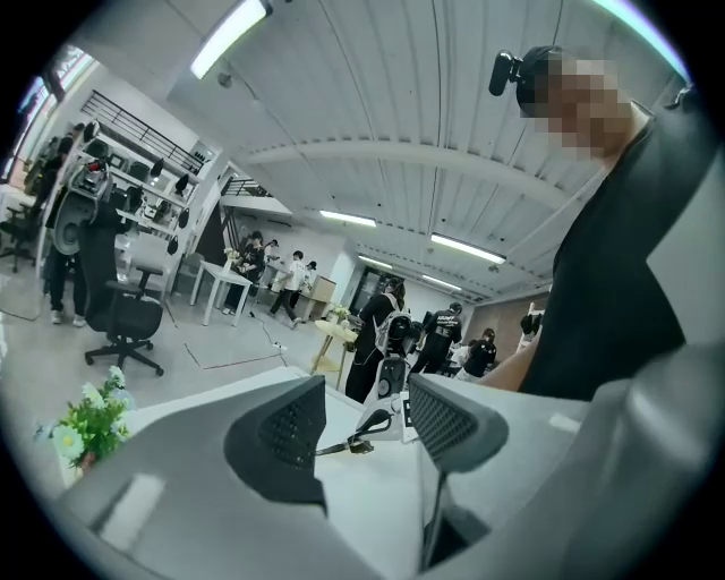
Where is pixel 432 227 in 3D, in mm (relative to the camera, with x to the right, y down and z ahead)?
(1258, -1160, 2937)

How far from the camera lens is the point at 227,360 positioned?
4.795 ft

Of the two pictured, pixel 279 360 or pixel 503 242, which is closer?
pixel 279 360

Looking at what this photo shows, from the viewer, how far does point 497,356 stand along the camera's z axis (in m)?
3.01

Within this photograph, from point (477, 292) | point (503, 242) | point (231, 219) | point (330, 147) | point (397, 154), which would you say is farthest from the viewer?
point (231, 219)

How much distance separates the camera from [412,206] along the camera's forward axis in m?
2.59

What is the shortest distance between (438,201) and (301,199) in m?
3.16

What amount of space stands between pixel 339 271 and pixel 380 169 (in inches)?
111.53

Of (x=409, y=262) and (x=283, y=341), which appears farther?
(x=409, y=262)

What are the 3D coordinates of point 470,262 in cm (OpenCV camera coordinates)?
(231.5, -60.2, 335.1)

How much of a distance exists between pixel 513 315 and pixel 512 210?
2.56m

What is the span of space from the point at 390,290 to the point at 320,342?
2.17 meters

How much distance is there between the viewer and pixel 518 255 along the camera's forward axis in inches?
92.31

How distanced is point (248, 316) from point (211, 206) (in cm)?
313.8

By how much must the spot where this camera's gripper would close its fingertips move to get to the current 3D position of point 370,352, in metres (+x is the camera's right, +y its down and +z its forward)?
(0.056, 0.512, 1.376)

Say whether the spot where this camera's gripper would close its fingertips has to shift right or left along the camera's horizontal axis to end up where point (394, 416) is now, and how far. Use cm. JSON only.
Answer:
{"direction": "right", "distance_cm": 5.6}

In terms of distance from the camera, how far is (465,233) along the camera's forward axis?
2645mm

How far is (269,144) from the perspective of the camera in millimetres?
2017

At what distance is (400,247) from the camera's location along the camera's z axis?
4.26 metres

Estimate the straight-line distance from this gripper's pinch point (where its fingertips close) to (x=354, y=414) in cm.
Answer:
58.9

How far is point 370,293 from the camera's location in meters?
4.37

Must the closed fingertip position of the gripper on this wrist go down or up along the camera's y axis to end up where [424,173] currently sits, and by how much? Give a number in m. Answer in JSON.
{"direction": "up", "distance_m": 1.464}

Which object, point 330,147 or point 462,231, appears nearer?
point 330,147

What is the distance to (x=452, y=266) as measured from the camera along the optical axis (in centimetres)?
399.4

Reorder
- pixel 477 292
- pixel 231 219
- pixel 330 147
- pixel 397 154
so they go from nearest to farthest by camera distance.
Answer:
pixel 397 154, pixel 330 147, pixel 477 292, pixel 231 219

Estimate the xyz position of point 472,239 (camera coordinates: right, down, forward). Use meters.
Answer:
(1.926, -0.892, 2.675)

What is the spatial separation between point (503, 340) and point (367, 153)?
422.5 cm
